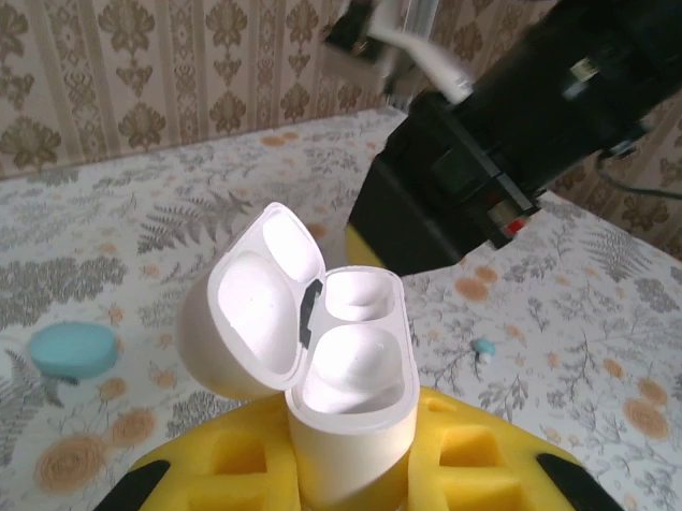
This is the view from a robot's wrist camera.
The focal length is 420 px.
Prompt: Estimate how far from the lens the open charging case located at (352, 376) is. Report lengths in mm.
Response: 70mm

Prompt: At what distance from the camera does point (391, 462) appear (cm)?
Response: 6.1cm

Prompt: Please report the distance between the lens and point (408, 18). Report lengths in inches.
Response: 33.4in

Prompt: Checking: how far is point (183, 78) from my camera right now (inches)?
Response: 24.3in

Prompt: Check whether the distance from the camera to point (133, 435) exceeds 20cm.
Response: Yes

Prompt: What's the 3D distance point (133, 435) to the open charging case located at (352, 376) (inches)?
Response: 11.8in

